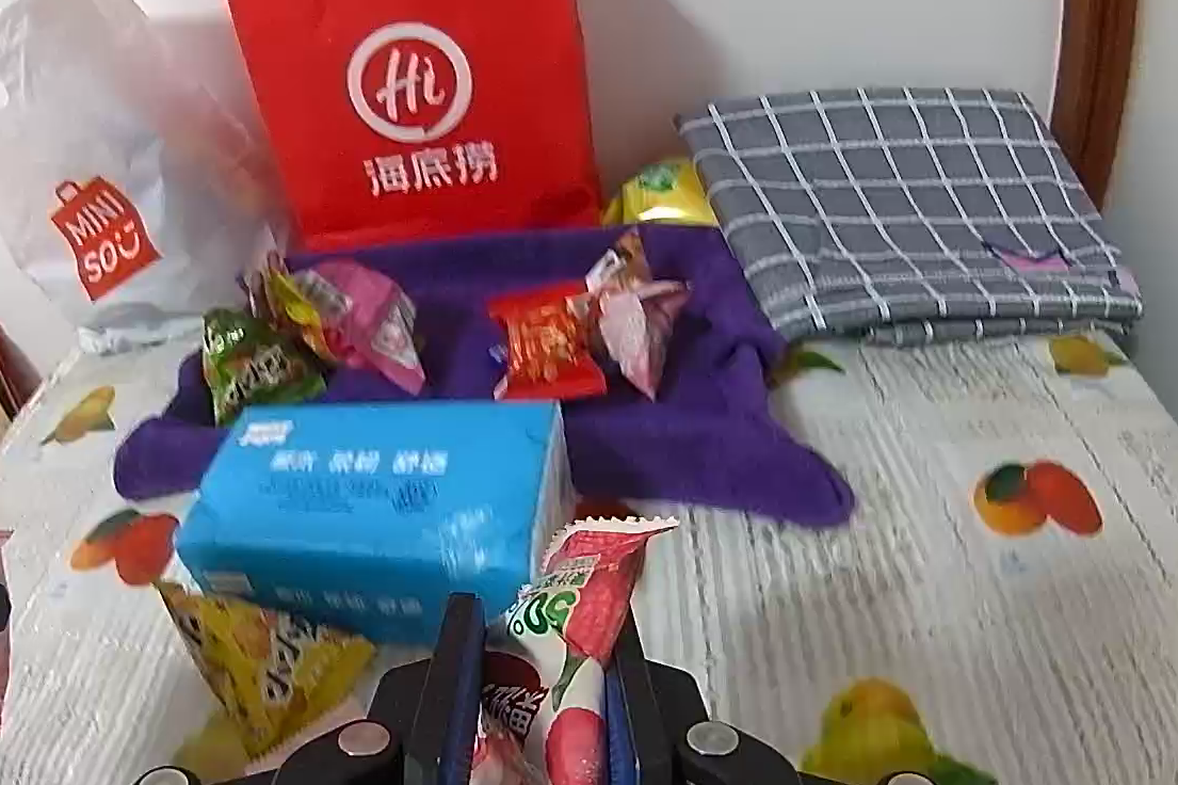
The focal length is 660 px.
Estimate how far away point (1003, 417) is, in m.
0.302
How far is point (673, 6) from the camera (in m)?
0.422
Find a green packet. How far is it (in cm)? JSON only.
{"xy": [255, 363], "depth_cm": 36.6}
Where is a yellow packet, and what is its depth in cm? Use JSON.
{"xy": [278, 671], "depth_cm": 22.3}
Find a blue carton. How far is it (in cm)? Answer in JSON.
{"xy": [350, 517], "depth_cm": 23.5}
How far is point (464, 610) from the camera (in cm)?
11.2
